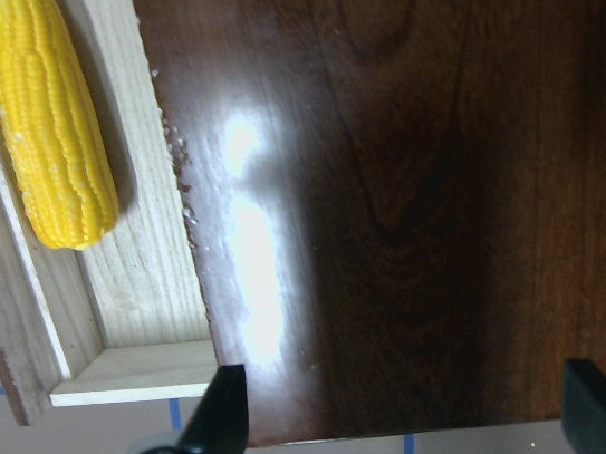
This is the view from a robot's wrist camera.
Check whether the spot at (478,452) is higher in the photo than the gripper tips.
no
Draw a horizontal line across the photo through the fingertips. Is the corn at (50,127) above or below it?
above
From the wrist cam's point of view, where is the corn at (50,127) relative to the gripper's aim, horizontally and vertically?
left by 7.4 inches and up by 3.0 inches
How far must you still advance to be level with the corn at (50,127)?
5.5 inches
